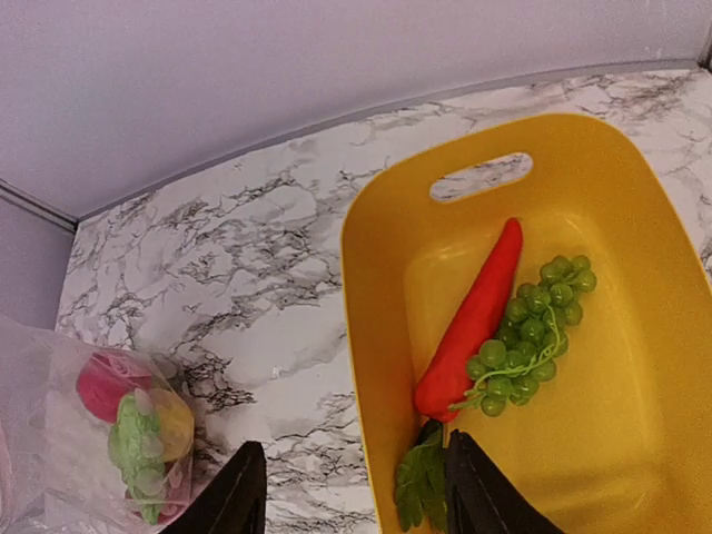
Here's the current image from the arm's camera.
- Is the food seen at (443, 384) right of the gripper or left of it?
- Right.
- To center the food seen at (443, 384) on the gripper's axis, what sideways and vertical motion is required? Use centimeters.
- Right 6.9 cm, down 10.3 cm.
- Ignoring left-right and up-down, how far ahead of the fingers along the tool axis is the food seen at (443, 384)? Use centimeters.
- 13.4 cm.
